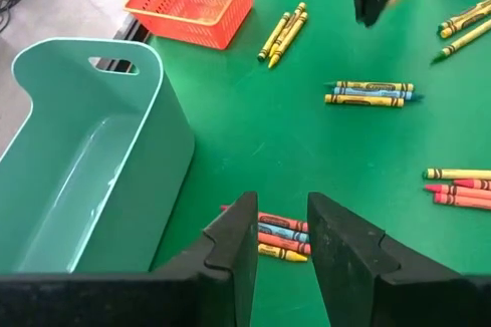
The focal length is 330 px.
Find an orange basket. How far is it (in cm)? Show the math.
Location: (192, 1)
Edges: (126, 7), (250, 7)
Size in the image = 250 - 126 = 124 px
True size ≈ 16.6 cm
Depth = focal length · true size / size in the image = 330 · 16.6 / 124 = 44.2 cm
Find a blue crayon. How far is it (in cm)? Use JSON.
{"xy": [296, 236], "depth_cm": 29.4}
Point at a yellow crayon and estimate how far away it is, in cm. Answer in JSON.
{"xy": [285, 16], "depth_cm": 41.9}
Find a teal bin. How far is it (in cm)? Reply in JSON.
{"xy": [68, 212], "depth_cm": 36.5}
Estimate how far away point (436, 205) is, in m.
0.283
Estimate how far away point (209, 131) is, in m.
0.375
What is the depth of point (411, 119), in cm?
32.4
